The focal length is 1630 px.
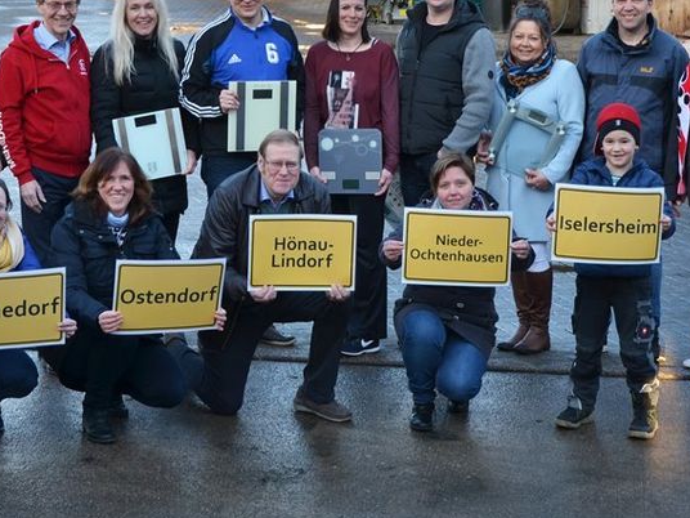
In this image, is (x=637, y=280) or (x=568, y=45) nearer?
(x=637, y=280)

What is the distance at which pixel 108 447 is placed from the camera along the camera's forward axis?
7082mm

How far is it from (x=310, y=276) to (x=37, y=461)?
1.45 m

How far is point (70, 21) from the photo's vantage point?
7.99m

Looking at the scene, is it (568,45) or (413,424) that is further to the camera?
(568,45)

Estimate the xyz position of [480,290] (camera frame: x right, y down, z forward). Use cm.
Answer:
(63, 15, 757)

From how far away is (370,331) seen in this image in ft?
28.3

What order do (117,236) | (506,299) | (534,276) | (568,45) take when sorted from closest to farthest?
(117,236) → (534,276) → (506,299) → (568,45)

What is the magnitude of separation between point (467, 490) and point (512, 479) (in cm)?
24

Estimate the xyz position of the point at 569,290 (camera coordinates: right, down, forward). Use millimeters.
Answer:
(1428, 200, 10422)

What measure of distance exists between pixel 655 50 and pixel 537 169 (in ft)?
2.67

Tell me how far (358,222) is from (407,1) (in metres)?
21.5

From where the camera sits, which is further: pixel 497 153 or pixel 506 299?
pixel 506 299

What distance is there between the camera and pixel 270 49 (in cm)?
831

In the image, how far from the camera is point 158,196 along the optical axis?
8168 mm

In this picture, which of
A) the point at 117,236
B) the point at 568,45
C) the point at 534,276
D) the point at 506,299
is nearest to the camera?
the point at 117,236

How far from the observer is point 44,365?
27.2 feet

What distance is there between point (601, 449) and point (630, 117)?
1.48 m

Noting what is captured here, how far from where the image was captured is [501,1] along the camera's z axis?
28.0 metres

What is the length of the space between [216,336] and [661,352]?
2598 mm

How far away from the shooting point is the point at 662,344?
8.97 metres

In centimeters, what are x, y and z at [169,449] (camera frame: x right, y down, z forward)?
(-76, 82, 708)

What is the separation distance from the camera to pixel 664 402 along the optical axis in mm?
7859
